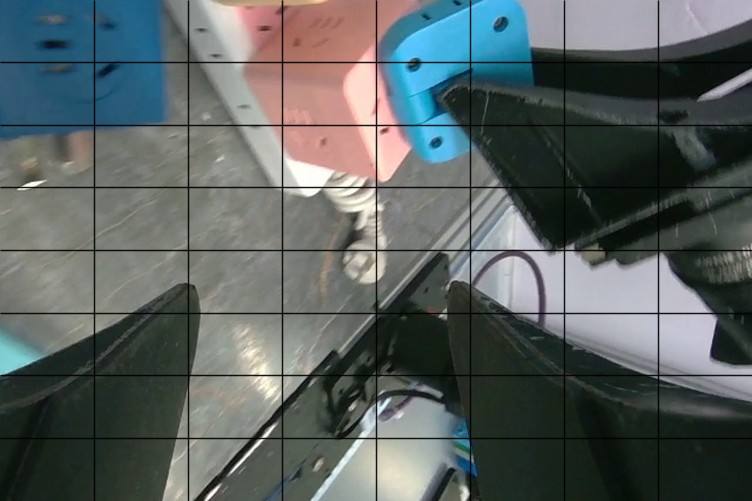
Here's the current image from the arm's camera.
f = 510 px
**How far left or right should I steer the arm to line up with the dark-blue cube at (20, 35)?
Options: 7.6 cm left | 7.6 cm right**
7.6 cm left

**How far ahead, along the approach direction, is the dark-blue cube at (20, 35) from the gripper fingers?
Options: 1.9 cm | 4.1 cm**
4.1 cm

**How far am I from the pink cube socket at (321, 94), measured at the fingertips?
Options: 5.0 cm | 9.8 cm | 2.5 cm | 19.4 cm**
9.8 cm

